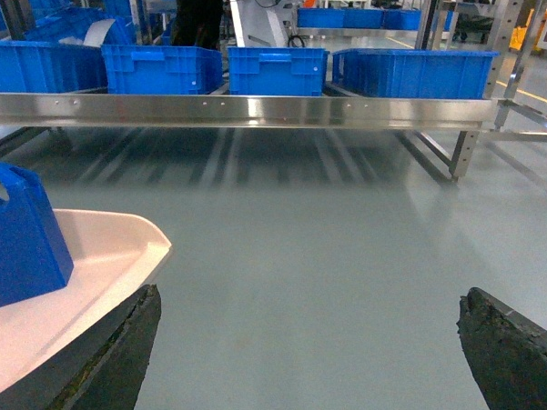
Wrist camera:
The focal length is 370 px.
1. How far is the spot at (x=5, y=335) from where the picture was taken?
Roughly 227 millimeters.
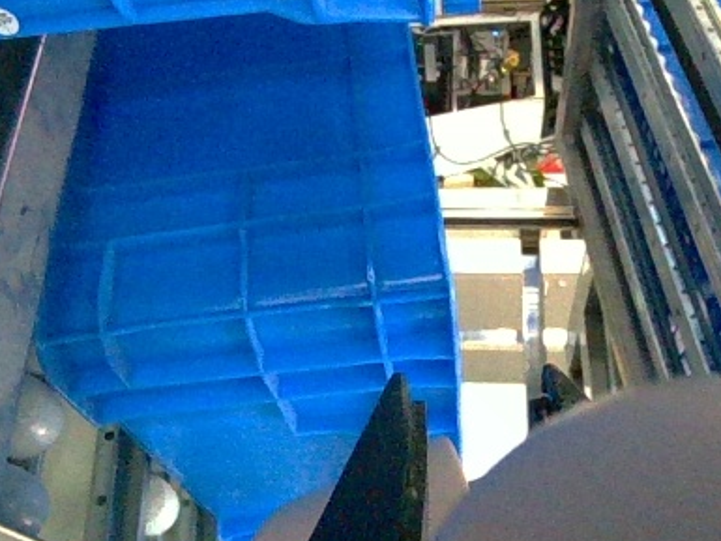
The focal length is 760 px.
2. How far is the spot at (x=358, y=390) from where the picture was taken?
Roughly 321 millimeters.
